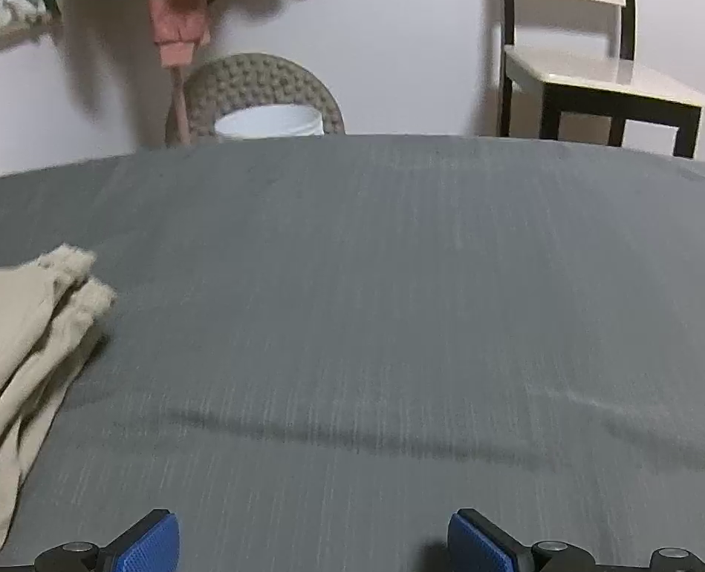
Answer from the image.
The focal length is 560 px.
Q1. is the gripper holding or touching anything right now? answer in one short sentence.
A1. no, the gripper is open and empty.

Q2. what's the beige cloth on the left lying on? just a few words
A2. on the grey fabric surface

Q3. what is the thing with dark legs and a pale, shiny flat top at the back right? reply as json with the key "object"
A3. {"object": "chair"}

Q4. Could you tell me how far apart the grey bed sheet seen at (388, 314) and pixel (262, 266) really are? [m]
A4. 0.073 m

